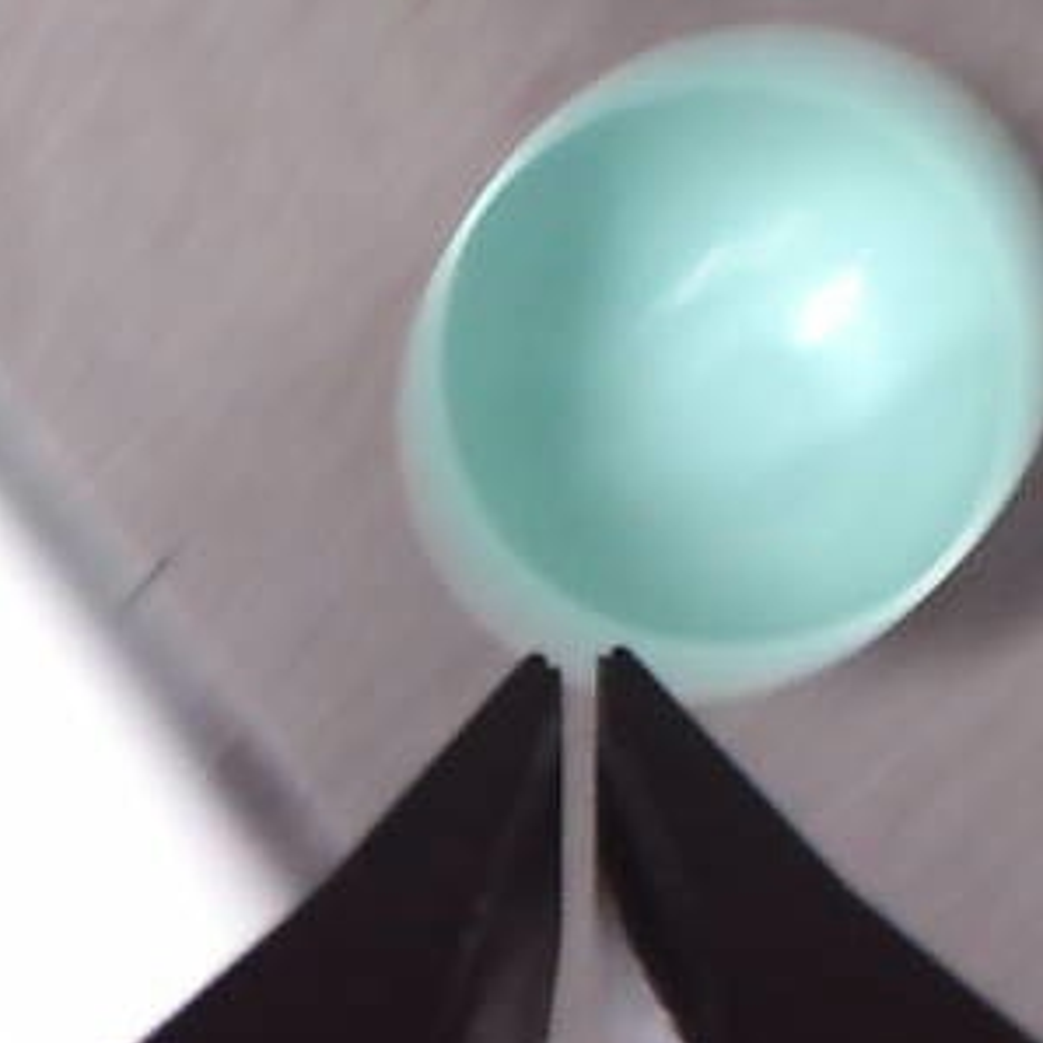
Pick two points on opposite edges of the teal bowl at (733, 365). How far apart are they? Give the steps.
True size: about 12.0 cm
Opposite edges: (493, 184), (972, 543)
Size in pixels = sqrt((972 - 493)^2 + (543 - 184)^2) = 599 px
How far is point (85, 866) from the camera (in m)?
0.356
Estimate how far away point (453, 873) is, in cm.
8.7
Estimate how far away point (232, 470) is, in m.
0.379
